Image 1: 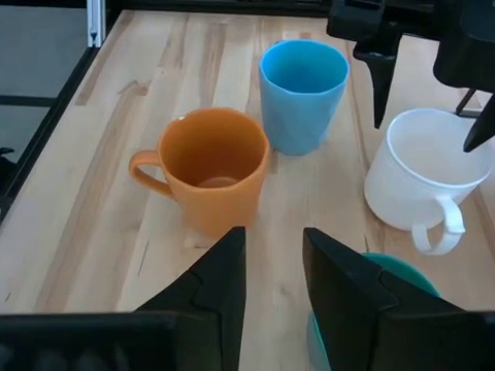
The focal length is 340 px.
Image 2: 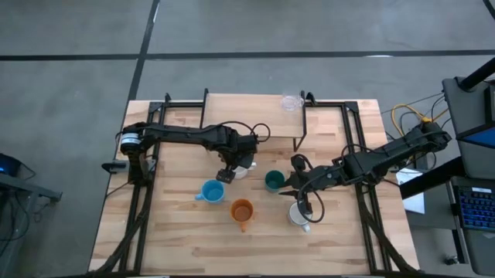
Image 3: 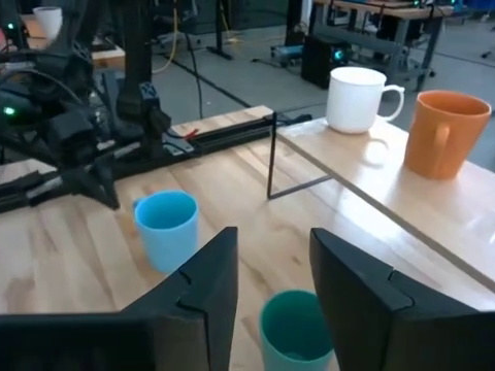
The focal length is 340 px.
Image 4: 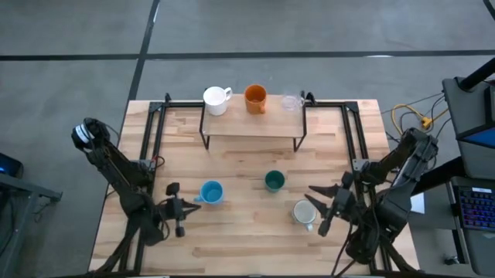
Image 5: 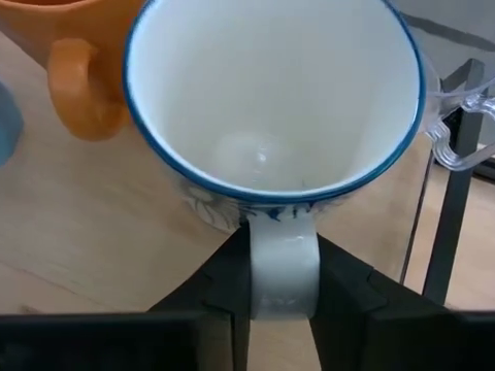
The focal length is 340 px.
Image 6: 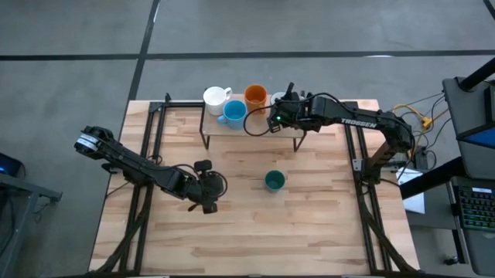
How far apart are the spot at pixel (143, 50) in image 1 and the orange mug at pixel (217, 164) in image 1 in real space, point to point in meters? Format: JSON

{"estimate_m": 0.278}

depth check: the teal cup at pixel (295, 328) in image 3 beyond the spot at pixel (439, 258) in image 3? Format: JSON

{"estimate": false}

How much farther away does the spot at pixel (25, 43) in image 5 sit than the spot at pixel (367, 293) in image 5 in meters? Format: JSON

{"estimate_m": 0.063}

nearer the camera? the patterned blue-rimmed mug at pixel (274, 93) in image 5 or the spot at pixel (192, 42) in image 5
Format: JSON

{"estimate": "spot at pixel (192, 42) in image 5"}

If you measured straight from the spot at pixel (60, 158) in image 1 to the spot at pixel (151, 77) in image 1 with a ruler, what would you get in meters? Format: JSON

{"estimate_m": 0.163}

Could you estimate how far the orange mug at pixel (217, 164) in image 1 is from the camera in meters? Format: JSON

{"estimate_m": 0.324}

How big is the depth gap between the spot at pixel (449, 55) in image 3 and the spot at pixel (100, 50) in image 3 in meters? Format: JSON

{"estimate_m": 2.982}

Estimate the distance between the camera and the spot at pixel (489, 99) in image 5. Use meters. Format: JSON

{"estimate_m": 0.133}

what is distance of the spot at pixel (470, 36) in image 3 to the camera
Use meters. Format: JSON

{"estimate_m": 5.020}

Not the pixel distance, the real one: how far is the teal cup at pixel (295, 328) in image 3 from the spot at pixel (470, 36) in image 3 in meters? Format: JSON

{"estimate_m": 6.241}

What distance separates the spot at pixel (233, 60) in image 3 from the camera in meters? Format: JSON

{"estimate_m": 4.446}

